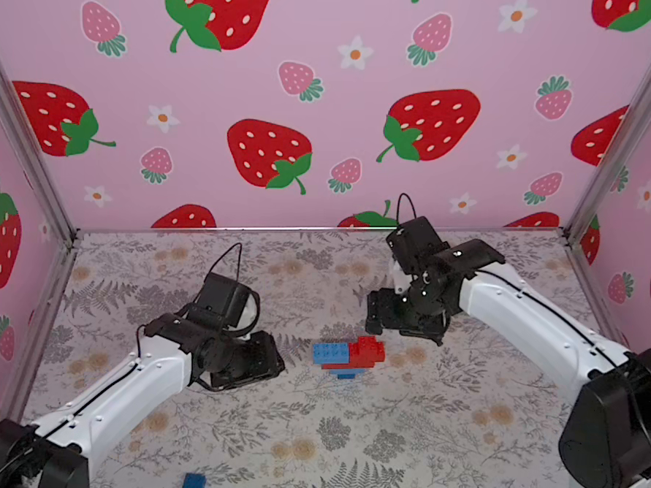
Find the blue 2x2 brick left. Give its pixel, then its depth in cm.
(193, 484), 85.8 cm
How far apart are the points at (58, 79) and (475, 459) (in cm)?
101.0
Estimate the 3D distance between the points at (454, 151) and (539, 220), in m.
0.32
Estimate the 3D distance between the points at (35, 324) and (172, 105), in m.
0.54
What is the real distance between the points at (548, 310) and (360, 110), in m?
0.62
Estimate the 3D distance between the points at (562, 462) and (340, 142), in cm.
74.9
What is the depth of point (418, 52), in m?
0.95
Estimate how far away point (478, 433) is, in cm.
92.6
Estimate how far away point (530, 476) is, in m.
0.88
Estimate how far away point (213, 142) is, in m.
1.10
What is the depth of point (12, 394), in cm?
102.2
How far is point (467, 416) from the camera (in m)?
0.95
